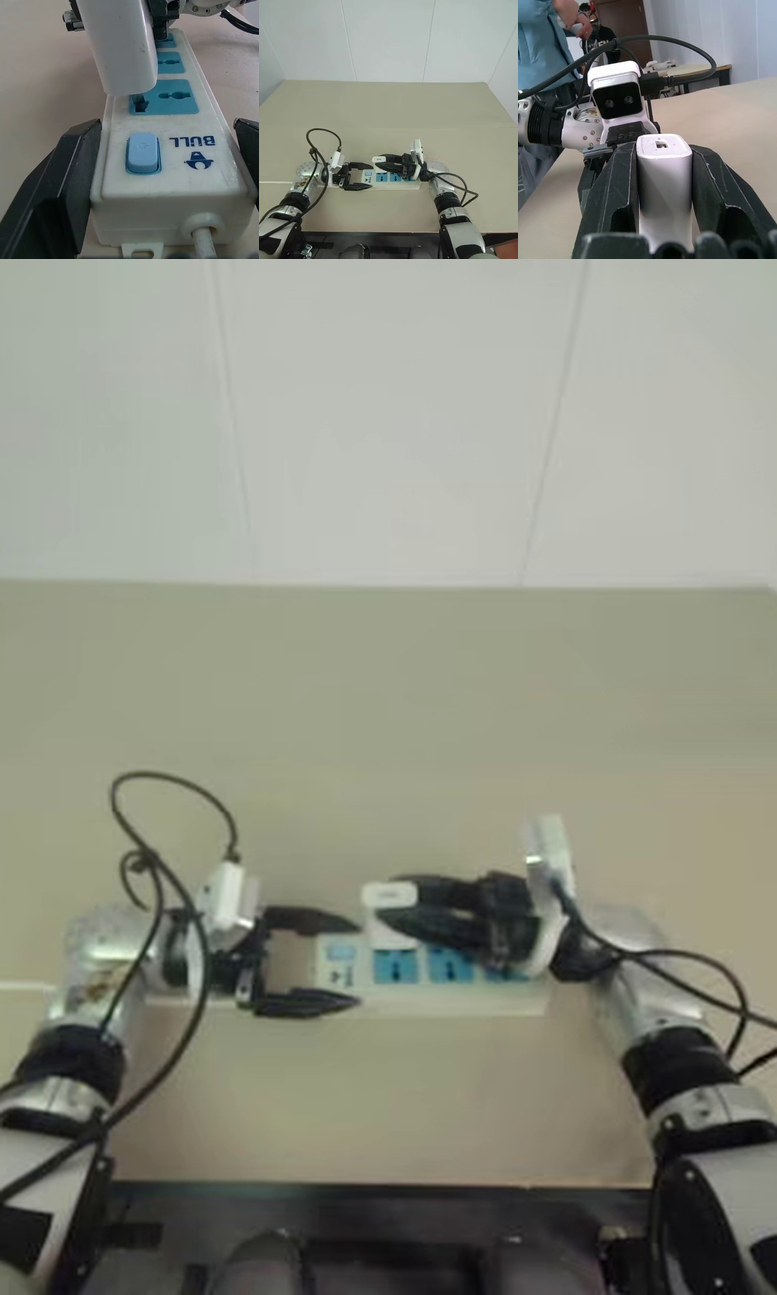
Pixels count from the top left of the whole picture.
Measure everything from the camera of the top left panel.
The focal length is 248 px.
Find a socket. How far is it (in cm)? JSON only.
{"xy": [163, 99], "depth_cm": 13.2}
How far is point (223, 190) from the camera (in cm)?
8.2
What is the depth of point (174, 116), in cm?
11.8
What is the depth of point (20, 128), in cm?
16.5
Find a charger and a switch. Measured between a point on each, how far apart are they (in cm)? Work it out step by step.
Charger: at (122, 28), depth ≈ 8.8 cm
Switch: at (141, 153), depth ≈ 9.2 cm
Offset across the image ≈ 4.6 cm
Depth offset = 9.2 - 8.8 = 0.4 cm
Straight-line distance = √(offset across the image² + depth offset²) = √(4.6² + 0.4²) = 4.6 cm
